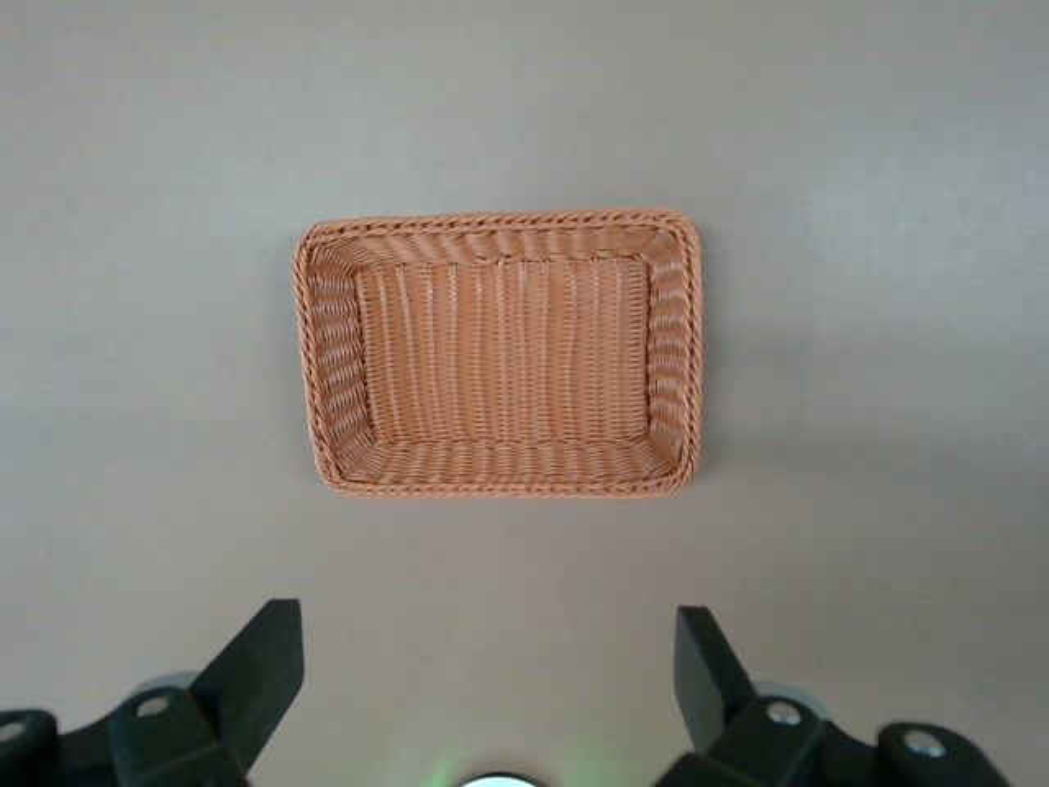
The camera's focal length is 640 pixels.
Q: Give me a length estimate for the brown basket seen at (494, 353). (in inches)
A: 13.6
